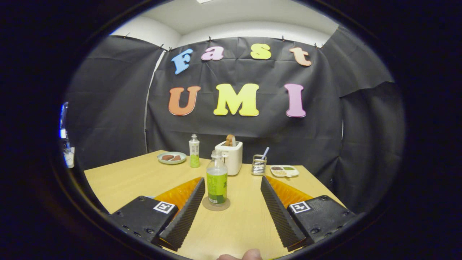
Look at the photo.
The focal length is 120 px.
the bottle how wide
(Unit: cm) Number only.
5.6

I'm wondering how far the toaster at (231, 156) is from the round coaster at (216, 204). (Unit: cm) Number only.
28.9

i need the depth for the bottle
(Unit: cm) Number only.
28.9

